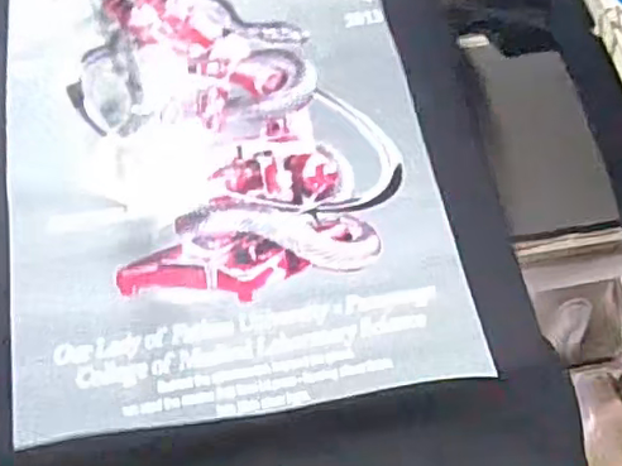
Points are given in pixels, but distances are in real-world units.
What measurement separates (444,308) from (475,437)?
0.301 feet

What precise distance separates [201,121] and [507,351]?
0.303 m

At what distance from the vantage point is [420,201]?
58.4cm

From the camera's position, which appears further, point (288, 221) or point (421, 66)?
point (421, 66)

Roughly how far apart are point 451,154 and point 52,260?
1.042 ft

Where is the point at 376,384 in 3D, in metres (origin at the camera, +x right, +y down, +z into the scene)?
(0.045, 0.104, 0.519)

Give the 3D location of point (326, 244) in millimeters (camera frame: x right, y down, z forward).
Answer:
(12, 8, 569)

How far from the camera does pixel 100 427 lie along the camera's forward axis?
1.669 ft

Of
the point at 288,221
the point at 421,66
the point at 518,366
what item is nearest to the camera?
the point at 518,366

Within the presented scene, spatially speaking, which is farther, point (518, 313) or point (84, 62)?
point (84, 62)

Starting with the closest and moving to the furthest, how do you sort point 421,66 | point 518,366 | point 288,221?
point 518,366, point 288,221, point 421,66

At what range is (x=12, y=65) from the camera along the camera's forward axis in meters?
0.646

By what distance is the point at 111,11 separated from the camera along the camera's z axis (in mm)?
675

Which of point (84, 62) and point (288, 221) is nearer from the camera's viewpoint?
point (288, 221)

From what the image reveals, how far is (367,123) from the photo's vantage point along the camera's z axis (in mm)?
618

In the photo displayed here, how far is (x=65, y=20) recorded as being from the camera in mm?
670

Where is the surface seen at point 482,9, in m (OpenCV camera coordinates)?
(0.188, -0.245, 0.817)

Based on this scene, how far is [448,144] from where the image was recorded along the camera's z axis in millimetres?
602

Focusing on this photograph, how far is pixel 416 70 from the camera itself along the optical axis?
636 millimetres

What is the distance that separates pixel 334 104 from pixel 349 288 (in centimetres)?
16.8

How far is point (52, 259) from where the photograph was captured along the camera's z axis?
561 millimetres

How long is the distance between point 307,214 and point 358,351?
117mm

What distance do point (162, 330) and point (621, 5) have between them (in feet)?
1.361
